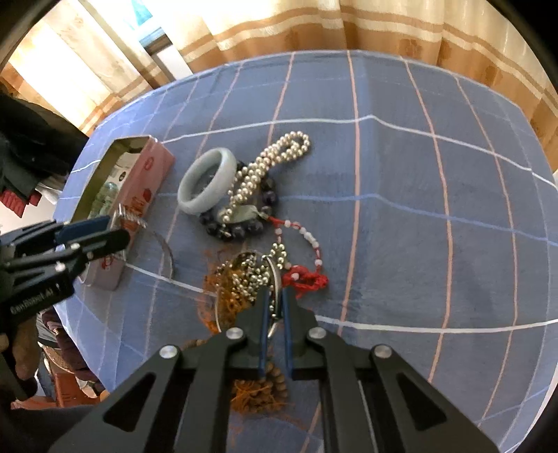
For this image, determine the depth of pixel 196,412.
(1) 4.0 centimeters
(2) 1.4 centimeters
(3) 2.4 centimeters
(1)

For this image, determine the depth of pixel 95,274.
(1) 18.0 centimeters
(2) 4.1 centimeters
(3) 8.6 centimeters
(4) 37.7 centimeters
(1)

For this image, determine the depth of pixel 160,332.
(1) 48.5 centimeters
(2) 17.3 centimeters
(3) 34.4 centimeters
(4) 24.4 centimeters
(2)

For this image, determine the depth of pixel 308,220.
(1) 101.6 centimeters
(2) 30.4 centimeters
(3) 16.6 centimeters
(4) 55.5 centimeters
(3)

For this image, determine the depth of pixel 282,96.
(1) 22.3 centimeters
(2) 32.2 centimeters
(1)

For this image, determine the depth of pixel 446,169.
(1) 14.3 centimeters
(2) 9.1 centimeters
(1)

